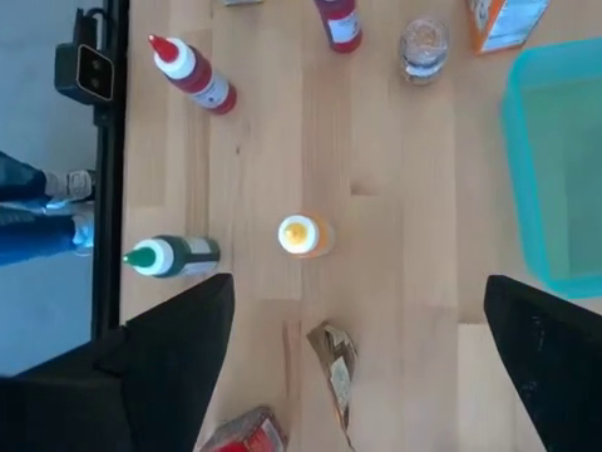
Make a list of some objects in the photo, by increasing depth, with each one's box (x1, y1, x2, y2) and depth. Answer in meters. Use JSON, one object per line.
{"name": "red food coloring bottle", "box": [149, 35, 237, 114], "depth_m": 0.314}
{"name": "brown crumpled wrapper", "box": [307, 321, 357, 449], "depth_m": 0.319}
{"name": "clear glass jar", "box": [400, 16, 449, 85], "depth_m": 0.322}
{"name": "black camera", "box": [54, 9, 115, 105], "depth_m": 0.377}

